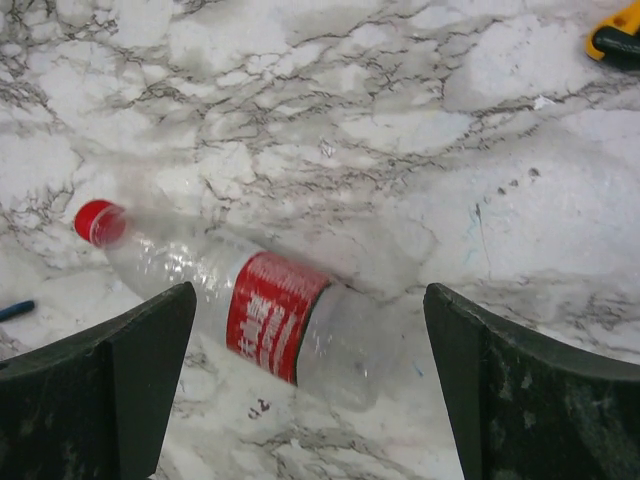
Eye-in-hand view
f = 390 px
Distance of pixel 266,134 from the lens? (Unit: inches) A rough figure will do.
10 in
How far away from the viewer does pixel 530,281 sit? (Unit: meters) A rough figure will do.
0.22 m
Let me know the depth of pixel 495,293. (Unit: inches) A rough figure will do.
9 in
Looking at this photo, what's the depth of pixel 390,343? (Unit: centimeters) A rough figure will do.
25 cm
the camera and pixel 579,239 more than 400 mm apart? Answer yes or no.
no
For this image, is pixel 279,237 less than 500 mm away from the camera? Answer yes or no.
yes
